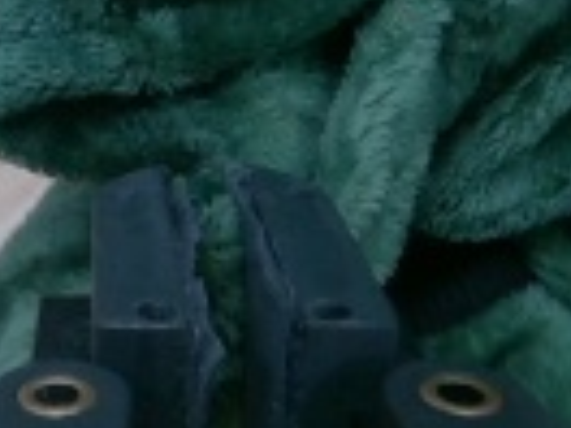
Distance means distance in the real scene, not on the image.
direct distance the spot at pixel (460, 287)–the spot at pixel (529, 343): 0.6 inches
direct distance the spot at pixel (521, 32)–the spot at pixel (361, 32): 0.9 inches
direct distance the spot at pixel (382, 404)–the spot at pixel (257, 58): 2.3 inches
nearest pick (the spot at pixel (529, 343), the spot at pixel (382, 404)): The spot at pixel (382, 404)
